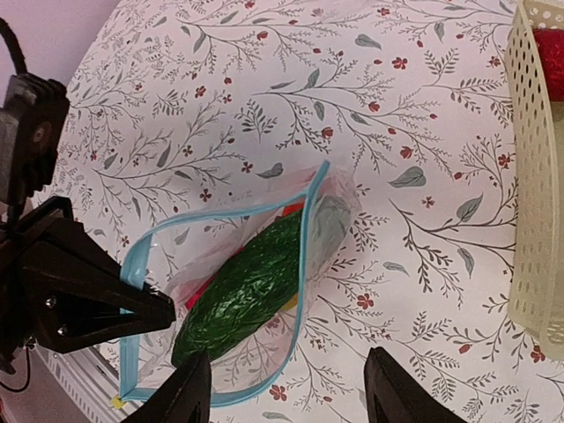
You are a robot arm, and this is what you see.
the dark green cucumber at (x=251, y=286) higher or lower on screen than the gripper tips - higher
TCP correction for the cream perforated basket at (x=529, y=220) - right 19.1 centimeters, then up 0.3 centimeters
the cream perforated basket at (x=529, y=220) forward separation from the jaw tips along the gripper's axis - 9.7 centimeters
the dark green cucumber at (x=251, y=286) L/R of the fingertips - left
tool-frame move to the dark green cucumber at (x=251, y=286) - left 1.9 centimeters, then down 2.3 centimeters, then forward 7.0 centimeters
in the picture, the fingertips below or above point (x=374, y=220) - below
